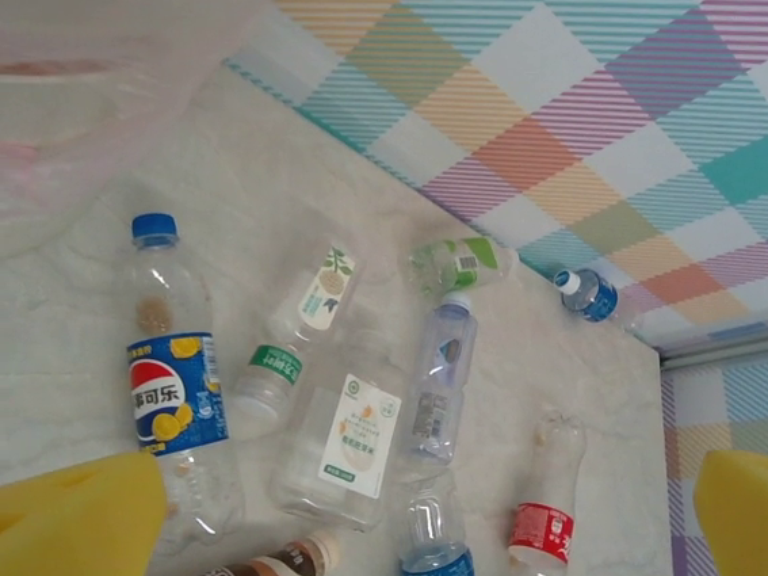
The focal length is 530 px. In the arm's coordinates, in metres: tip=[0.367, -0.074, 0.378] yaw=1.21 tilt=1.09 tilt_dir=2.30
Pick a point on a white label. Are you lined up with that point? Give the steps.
White label: at (365, 422)
Where the gripper would land if it went straight down: (50, 521)
Error right in the picture ≈ 0.197 m
Error up in the picture ≈ 0.078 m
Picture right, in the arm's axes = (cos(yaw), sin(yaw)) = (cos(1.21), sin(1.21)) = (0.353, 0.936)
Picture up, in the arm's axes = (-sin(yaw), cos(yaw)) = (-0.936, 0.353)
Move = error right × picture right + error up × picture up = 0.197 × (0.353, 0.936) + 0.078 × (-0.936, 0.353) = (-0.003, 0.212) m
Target = tip + move = (0.367, -0.074) + (-0.003, 0.212) = (0.364, 0.138) m
Length of the move = √((-0.003)² + 0.212²) = 0.212 m
Lined up (within 0.02 m)? 0.212 ≥ 0.02, so no
